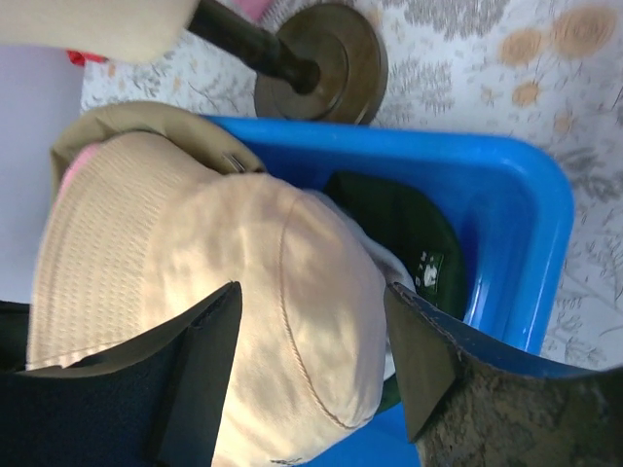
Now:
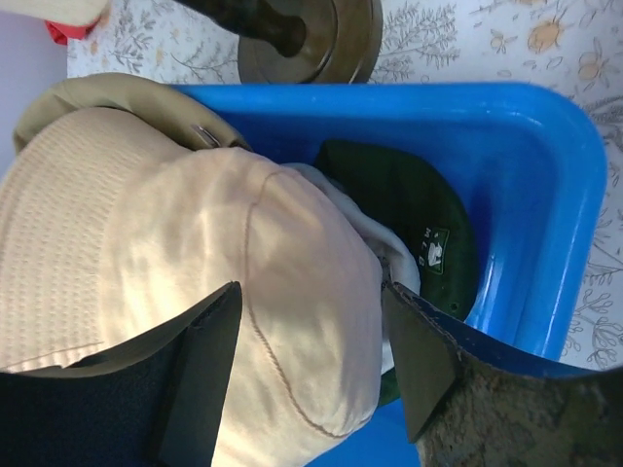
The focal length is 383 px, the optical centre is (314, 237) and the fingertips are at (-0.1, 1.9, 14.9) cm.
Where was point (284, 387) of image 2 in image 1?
[306, 381]
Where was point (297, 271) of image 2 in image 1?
[322, 282]
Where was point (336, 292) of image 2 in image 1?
[353, 301]
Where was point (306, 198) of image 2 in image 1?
[327, 221]
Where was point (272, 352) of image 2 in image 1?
[296, 350]
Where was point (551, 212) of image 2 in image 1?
[530, 243]
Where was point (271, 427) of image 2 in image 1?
[293, 415]
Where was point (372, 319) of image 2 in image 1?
[379, 328]
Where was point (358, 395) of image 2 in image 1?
[367, 391]
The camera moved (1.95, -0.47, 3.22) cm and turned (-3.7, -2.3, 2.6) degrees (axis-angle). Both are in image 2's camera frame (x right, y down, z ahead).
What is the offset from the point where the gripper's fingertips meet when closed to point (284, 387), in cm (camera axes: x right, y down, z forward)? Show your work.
In image 1: (306, 381)
Lens distortion: small
Without the rotation = (306, 381) rotated by (3.7, 2.3, -2.6) degrees = (327, 353)
Disparity in x = 327 - 284 = 43 px
Pixels from centre = 327 - 314 = 13 px
Depth = (focal length · move right - pixels from centre · move ahead) / disparity = (383 · 1.95 - 13 · 3.22) / 43 = (746.85 - 41.86) / 43 = 704.99 / 43 = 16.4 cm
Right of the camera = (x - centre x) · depth / focal length = (284 - 314) · 16.4 / 383 = -1.3 cm
Down from the camera = (y - centre y) · depth / focal length = (387 - 237) · 16.4 / 383 = 6.4 cm
Offset = (right, down, depth) - fingertips = (-1.3, 6.4, 16.4) - (-0.1, 1.9, 14.9) = (-1.2, 4.5, 1.5) cm
Between the fingers? no
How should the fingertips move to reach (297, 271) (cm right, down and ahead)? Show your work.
In image 1: (322, 282)
Lens distortion: small
Without the rotation = (322, 282) rotated by (3.7, 2.3, -2.6) degrees = (339, 256)
Disparity in x = 339 - 297 = 42 px
Pixels from centre = 339 - 314 = 25 px
Depth = (focal length · move right - pixels from centre · move ahead) / disparity = (383 · 1.95 - 25 · 3.22) / 42 = (746.85 - 80.5) / 42 = 666.35 / 42 = 15.9 cm
Right of the camera = (x - centre x) · depth / focal length = (297 - 314) · 15.9 / 383 = -0.7 cm
Down from the camera = (y - centre y) · depth / focal length = (271 - 237) · 15.9 / 383 = 1.4 cm
Offset = (right, down, depth) - fingertips = (-0.7, 1.4, 15.9) - (-0.1, 1.9, 14.9) = (-0.6, -0.5, 1.0) cm
Between the fingers? maybe
